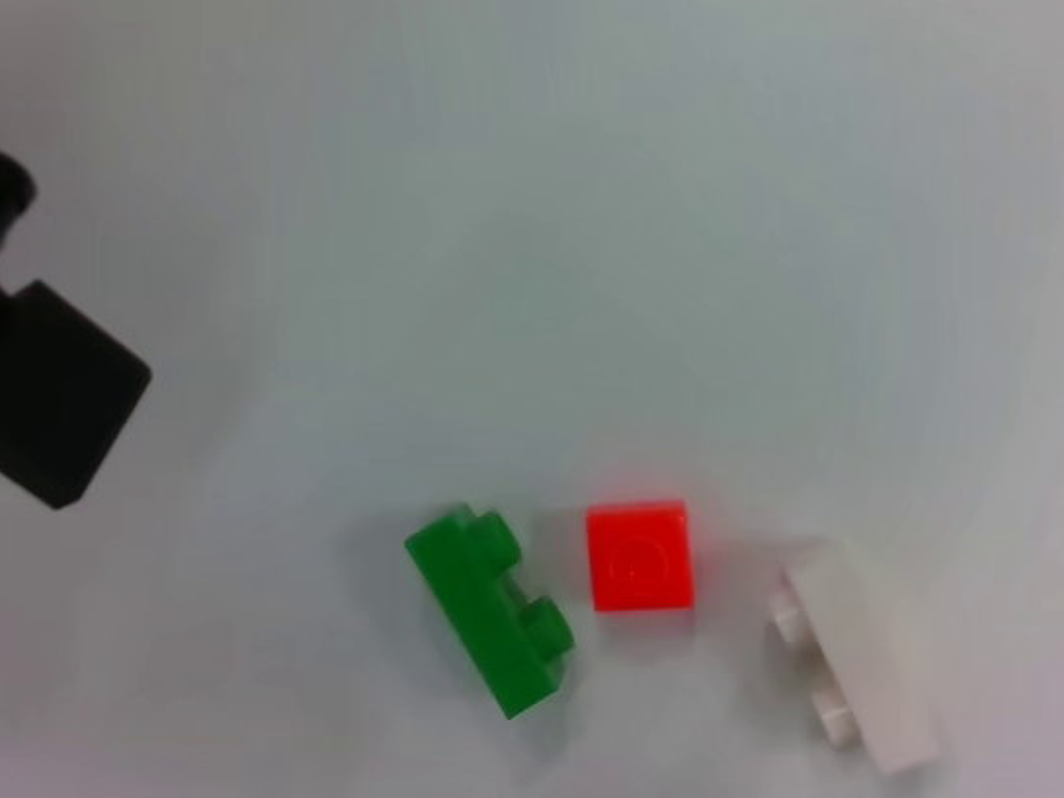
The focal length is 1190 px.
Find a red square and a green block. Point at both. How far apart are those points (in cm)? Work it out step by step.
Red square: at (639, 543), depth ≈ 18.4 cm
Green block: at (465, 553), depth ≈ 18.2 cm
Offset in the image plane ≈ 2.7 cm
Depth offset = 18.4 - 18.2 = 0.2 cm
Distance = sqrt(offset in the image plane^2 + depth offset^2) = sqrt(2.7^2 + 0.2^2) = 2.7 cm
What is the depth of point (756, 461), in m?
0.189
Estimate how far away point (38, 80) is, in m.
0.208
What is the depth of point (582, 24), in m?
0.193
